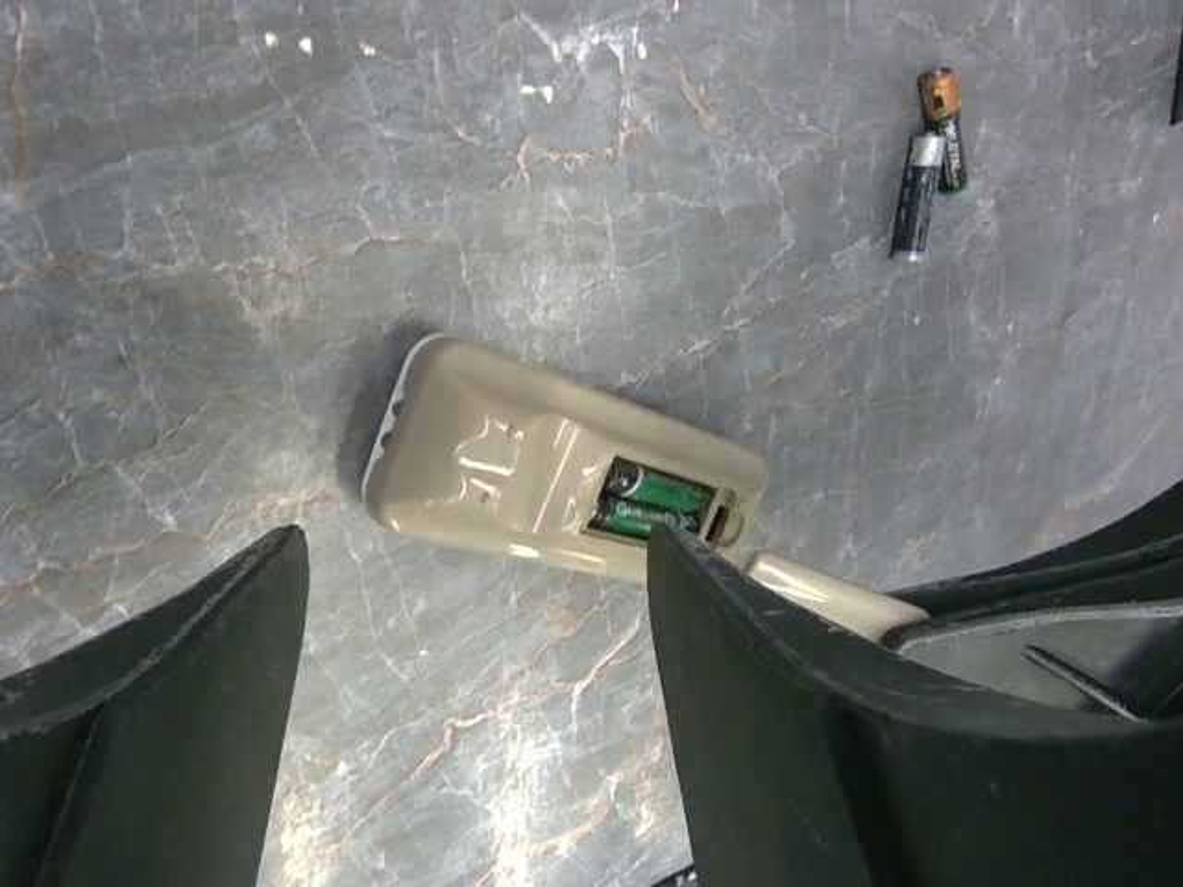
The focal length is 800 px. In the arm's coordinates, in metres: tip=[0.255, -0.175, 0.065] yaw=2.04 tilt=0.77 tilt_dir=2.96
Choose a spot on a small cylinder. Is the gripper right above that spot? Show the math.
Small cylinder: pixel (921, 167)
Going straight down, the gripper lands at: (386, 483)
Gap right in the picture ~ 0.201 m
Gap up in the picture ~ 0.074 m
Picture right, in the arm's axes = (cos(yaw), sin(yaw)) = (cos(2.04), sin(2.04)) = (-0.452, 0.892)
Picture up, in the arm's axes = (-sin(yaw), cos(yaw)) = (-0.892, -0.452)
Move = gap right * picture right + gap up * picture up = 0.201 * (-0.452, 0.892) + 0.074 * (-0.892, -0.452) = (-0.157, 0.146) m
Goal = tip + move = (0.255, -0.175) + (-0.157, 0.146) = (0.098, -0.029) m
Distance to move = sqrt((-0.157)**2 + 0.146**2) = 0.214 m
Lined up (within 0.02 m)? 0.214 >= 0.02, so no
